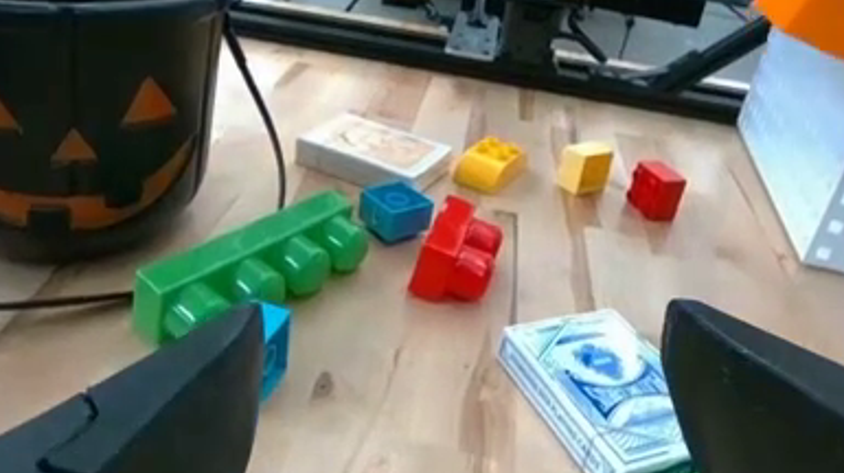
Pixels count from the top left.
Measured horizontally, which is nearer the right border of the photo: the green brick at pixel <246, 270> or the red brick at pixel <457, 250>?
the red brick

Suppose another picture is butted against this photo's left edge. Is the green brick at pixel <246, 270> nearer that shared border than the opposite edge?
yes

